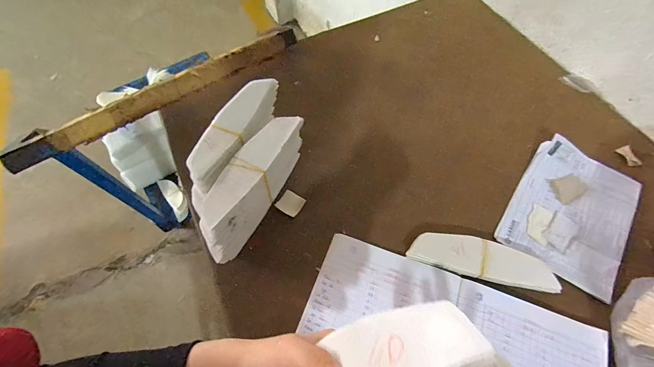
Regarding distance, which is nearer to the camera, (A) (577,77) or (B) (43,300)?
(A) (577,77)

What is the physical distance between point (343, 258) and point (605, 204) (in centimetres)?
39.3

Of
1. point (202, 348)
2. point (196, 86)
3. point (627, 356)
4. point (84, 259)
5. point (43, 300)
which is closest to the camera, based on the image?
point (202, 348)

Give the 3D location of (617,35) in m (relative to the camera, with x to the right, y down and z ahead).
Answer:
(0.471, -0.240, 0.495)

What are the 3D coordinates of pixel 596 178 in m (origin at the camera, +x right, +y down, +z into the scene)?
(0.407, -0.007, 0.461)

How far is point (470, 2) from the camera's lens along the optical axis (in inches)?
26.11

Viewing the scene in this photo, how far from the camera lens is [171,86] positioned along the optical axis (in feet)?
1.604

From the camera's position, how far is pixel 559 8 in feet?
1.823

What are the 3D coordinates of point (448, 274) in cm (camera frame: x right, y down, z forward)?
(15.6, 11.7, 39.3)

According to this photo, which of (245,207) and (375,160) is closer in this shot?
(245,207)

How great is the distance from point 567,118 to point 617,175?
120 millimetres

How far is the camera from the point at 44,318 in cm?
100.2

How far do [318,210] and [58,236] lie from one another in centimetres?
121.2

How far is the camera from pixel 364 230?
437 mm

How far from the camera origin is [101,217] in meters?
1.201

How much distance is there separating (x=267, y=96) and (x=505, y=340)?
43.6 cm

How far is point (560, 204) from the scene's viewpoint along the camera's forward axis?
44.8 cm

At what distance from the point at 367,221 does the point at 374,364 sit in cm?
27.2

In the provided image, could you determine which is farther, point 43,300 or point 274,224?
point 43,300

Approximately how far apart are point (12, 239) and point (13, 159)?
96.5 cm

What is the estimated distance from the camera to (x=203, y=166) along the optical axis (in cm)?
37.9

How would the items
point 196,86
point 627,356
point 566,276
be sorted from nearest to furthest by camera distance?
1. point 627,356
2. point 566,276
3. point 196,86

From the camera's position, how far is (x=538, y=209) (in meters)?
0.444
